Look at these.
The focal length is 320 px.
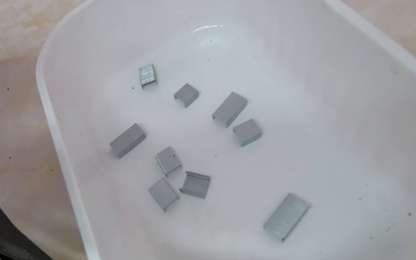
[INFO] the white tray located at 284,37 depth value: 228 mm
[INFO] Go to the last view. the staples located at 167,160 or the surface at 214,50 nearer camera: The staples located at 167,160
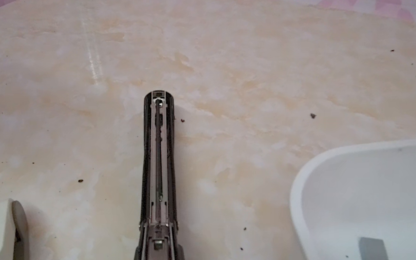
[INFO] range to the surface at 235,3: 546 mm
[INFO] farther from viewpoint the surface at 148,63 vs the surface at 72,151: The surface at 148,63
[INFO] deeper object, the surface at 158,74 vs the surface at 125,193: The surface at 158,74
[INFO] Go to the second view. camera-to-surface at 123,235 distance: 216 mm
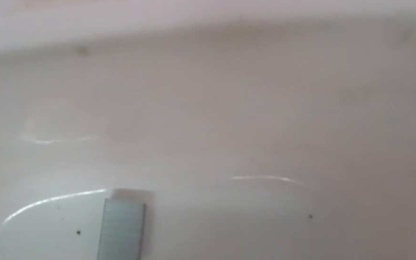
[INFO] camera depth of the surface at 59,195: 95 mm
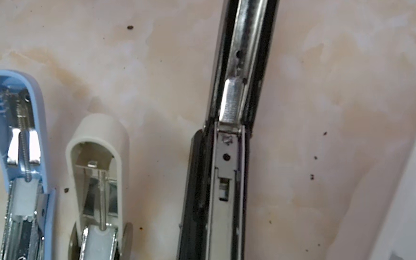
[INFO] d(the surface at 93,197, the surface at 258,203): 94 mm
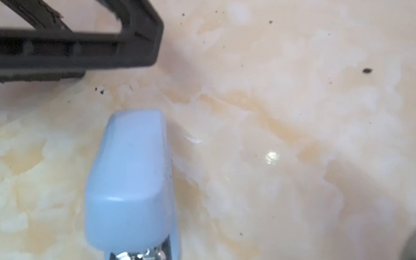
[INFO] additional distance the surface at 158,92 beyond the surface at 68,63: 73 mm
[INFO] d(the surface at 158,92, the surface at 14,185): 79 mm
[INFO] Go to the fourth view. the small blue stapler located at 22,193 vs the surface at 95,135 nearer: The surface at 95,135
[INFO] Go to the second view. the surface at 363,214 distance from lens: 222 mm
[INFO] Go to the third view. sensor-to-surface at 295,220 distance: 103 mm
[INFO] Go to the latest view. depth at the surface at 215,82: 164 mm
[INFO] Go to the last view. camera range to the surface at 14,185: 128 mm
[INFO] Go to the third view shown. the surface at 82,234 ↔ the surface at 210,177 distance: 44 mm
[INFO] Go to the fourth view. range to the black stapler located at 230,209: 153 mm
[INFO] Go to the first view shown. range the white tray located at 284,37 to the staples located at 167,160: 107 mm
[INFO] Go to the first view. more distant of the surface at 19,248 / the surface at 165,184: The surface at 165,184
